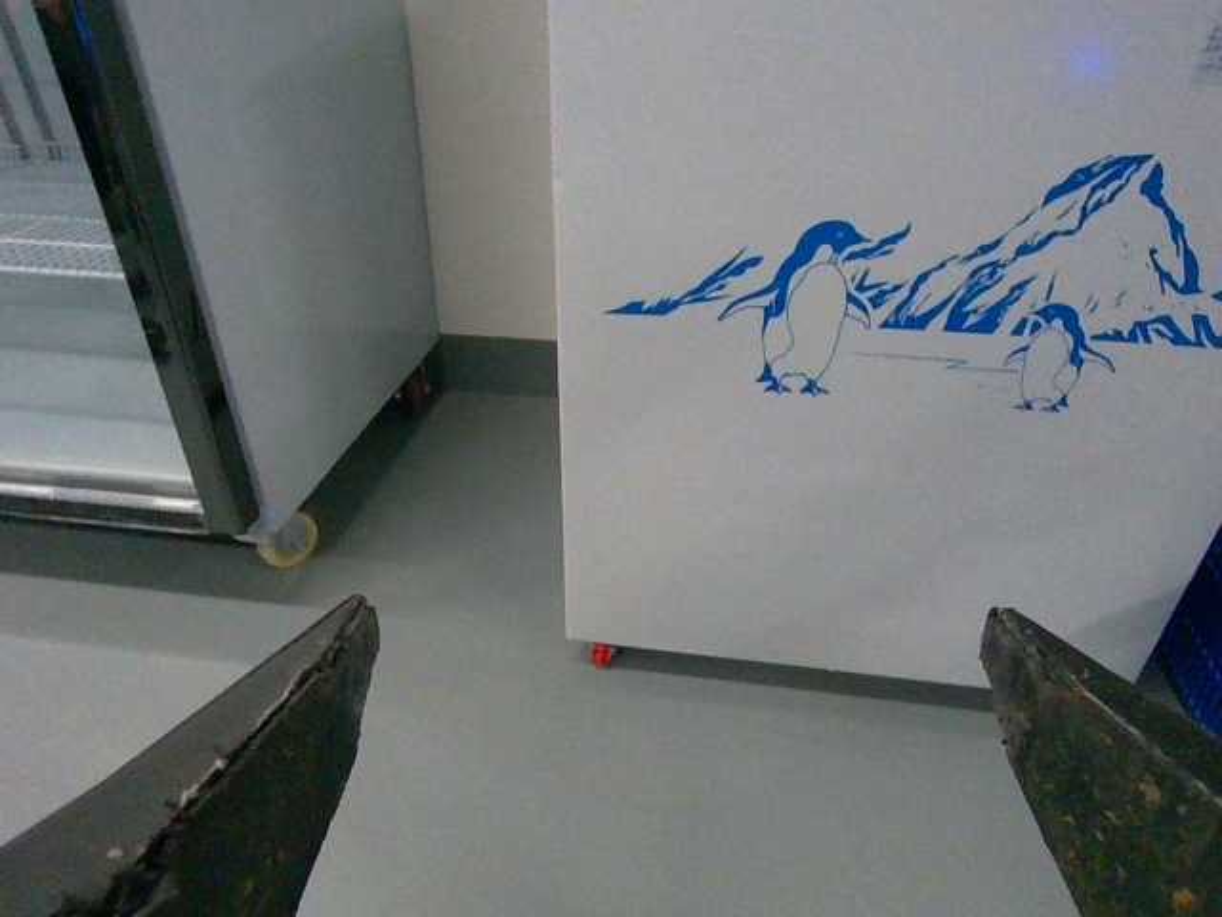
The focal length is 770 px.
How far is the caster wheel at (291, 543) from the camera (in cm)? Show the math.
Physical span ≈ 7.1 cm
Opposite edges: (269, 563), (315, 523)
Apparent span = sqrt((315 - 269)^2 + (563 - 523)^2) = 61 px
Depth = focal length * physical span / apparent span = 770 * 7.1 / 61 = 89.6 cm
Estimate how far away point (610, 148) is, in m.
0.483
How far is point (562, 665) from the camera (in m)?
0.770
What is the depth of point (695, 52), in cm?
45.0
